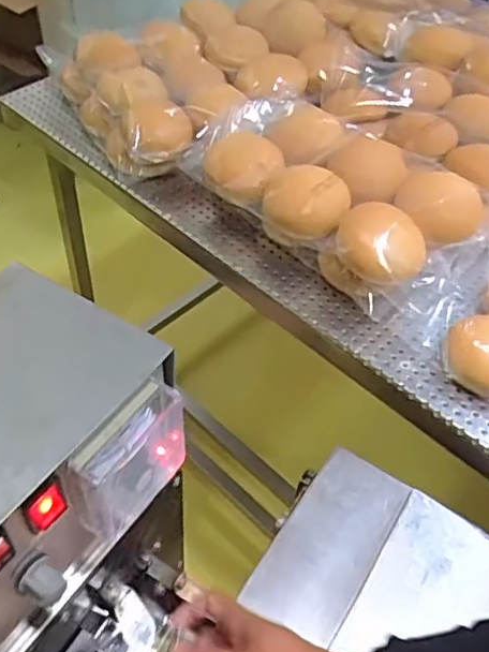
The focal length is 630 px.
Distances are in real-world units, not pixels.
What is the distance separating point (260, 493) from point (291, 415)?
7.00 inches

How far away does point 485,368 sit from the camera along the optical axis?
641mm

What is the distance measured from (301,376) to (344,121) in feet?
2.023

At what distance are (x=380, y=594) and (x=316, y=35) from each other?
78.4cm

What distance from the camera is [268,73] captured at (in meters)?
0.896

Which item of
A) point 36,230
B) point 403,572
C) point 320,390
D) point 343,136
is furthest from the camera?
point 36,230

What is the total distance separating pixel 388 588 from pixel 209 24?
0.826m

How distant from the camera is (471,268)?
74.1cm

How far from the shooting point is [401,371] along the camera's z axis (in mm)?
658

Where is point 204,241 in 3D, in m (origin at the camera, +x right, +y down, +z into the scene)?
(-0.049, -0.103, 0.774)

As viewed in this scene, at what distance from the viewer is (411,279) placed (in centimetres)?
66.8

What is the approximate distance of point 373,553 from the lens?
23.28 inches

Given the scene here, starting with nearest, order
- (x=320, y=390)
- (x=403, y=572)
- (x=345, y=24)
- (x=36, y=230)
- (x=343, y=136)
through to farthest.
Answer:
(x=403, y=572)
(x=343, y=136)
(x=345, y=24)
(x=320, y=390)
(x=36, y=230)

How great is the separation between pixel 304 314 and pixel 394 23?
1.748 feet

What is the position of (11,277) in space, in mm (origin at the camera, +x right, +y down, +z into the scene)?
(-148, -31, 397)

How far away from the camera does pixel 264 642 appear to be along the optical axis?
43.8 cm

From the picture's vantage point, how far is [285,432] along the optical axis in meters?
1.389

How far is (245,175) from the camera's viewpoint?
750 mm

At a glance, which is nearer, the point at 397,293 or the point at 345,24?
the point at 397,293

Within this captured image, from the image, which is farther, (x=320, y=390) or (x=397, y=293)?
(x=320, y=390)

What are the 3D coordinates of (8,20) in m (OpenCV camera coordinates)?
(-0.747, -0.965, 1.965)

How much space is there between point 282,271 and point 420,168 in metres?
0.201

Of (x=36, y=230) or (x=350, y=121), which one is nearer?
(x=350, y=121)
